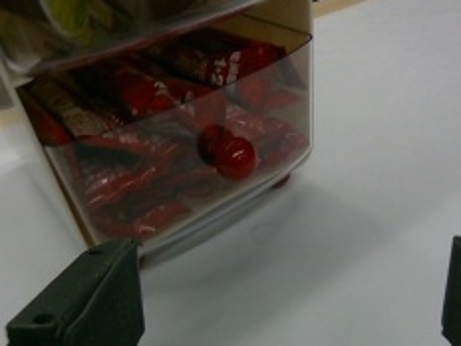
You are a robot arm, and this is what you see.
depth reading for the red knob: 167 mm
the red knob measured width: 17 mm
